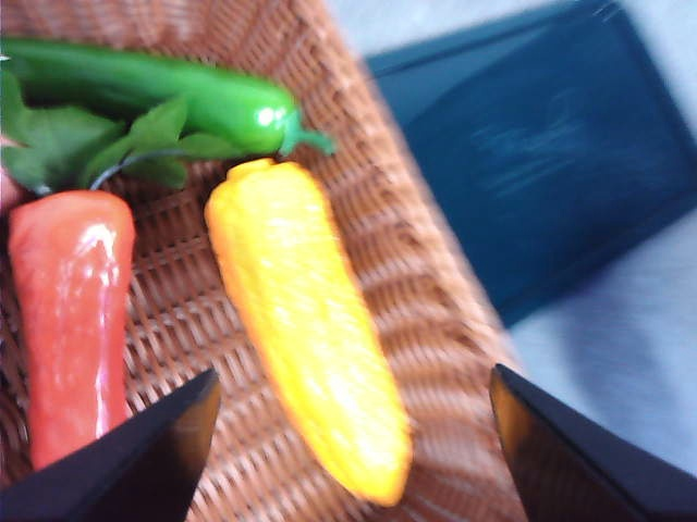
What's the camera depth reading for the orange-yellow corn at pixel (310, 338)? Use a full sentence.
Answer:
The z-distance from the camera to the orange-yellow corn at pixel (310, 338) is 18cm.
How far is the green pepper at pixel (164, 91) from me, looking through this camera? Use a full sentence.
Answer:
The scene depth at the green pepper at pixel (164, 91) is 19cm.
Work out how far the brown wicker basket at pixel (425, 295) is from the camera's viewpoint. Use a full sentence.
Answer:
The depth of the brown wicker basket at pixel (425, 295) is 20cm.
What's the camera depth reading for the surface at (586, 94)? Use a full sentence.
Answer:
Looking through the camera, the surface at (586, 94) is about 32cm away.
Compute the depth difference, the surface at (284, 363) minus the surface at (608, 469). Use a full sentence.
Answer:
The depth of the surface at (284, 363) exceeds that of the surface at (608, 469) by 11cm.
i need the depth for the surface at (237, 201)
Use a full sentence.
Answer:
The camera sees the surface at (237, 201) at a depth of 18cm.
